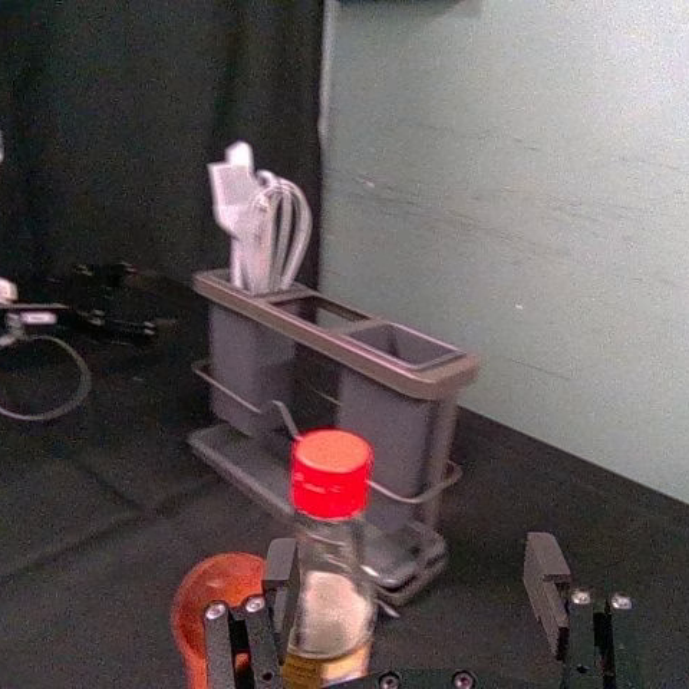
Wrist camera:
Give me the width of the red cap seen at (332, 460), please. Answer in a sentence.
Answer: The breadth of the red cap seen at (332, 460) is about 0.028 meters.
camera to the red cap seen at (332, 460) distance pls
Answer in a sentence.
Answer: The camera depth at the red cap seen at (332, 460) is 0.203 meters.
